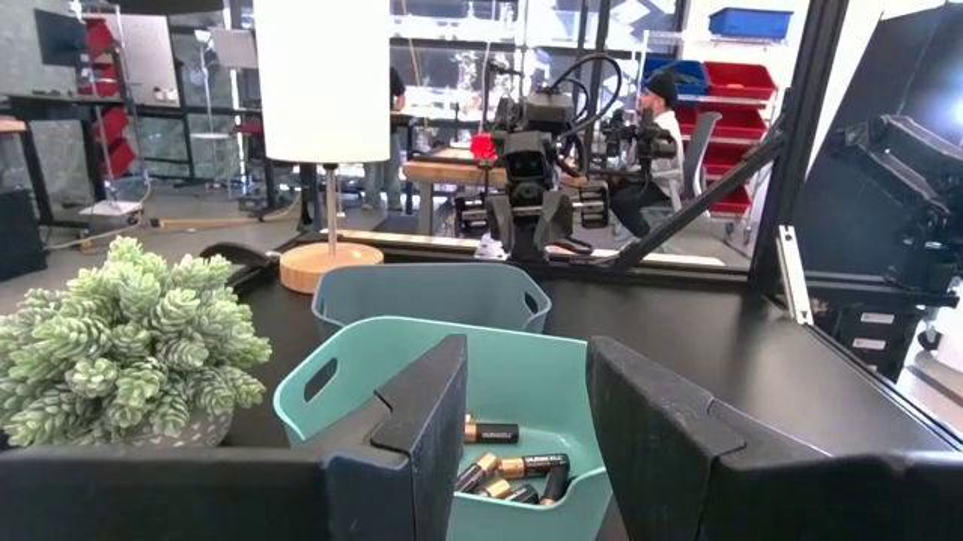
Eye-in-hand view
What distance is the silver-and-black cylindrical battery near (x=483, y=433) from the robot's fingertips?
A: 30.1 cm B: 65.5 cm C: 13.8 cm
A: 30.1 cm

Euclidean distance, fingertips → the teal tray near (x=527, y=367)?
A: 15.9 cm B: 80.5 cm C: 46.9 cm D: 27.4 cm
D: 27.4 cm

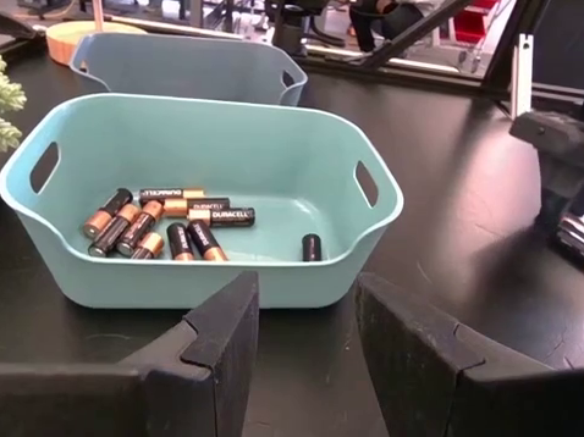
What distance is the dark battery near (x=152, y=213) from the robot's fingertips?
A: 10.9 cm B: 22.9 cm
B: 22.9 cm

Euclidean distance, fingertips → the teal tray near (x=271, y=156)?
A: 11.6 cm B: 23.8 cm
B: 23.8 cm

